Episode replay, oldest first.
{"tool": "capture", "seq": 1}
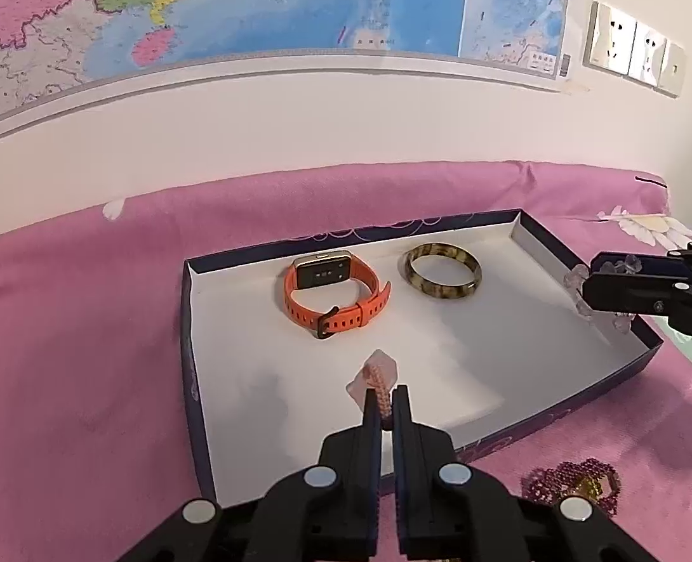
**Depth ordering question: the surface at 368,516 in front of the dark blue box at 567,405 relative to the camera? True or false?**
True.

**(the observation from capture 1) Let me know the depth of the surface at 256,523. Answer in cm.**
6.3 cm.

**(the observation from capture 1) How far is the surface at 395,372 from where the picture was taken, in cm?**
13.9 cm.

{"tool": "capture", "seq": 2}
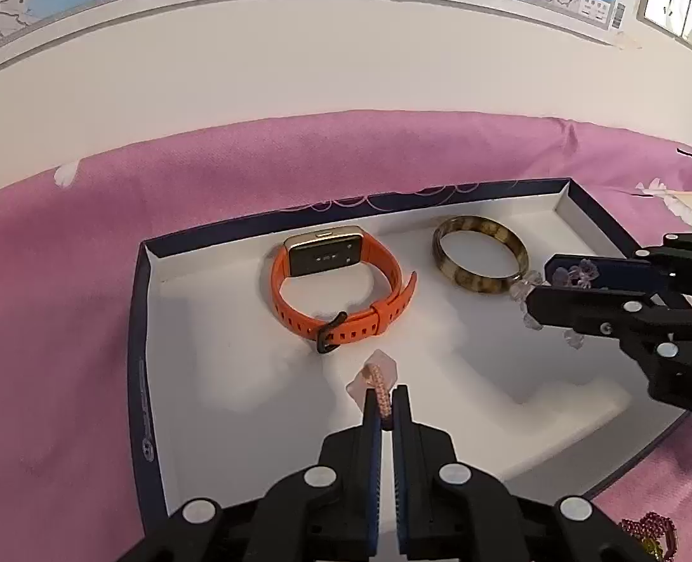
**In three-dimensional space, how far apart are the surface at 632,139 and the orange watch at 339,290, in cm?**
40.3 cm.

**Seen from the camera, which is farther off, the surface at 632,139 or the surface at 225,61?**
The surface at 632,139.

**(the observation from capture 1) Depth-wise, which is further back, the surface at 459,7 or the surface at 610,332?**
The surface at 459,7.

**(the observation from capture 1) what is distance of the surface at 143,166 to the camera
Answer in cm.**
31.1 cm.

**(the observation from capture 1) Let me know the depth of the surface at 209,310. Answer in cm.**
26.6 cm.

